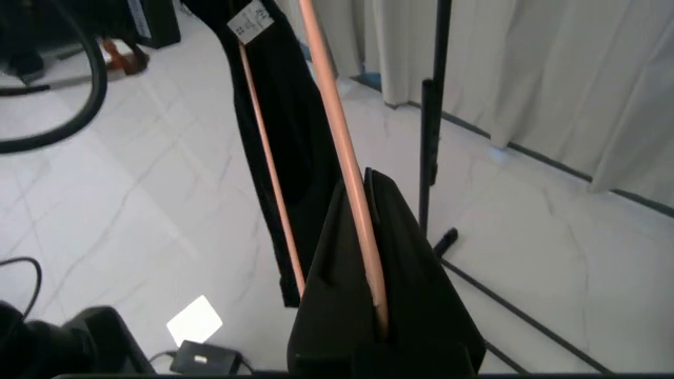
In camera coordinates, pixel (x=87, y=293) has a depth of 4.4 feet.
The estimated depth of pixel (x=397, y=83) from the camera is 5.5 feet.
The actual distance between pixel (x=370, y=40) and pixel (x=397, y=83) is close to 0.9 feet.
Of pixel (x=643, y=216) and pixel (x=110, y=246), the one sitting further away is pixel (x=110, y=246).
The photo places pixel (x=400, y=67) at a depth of 5.3 feet.
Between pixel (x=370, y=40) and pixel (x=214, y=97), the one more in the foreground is pixel (x=370, y=40).
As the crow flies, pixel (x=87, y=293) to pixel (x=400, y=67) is 5.4 feet.
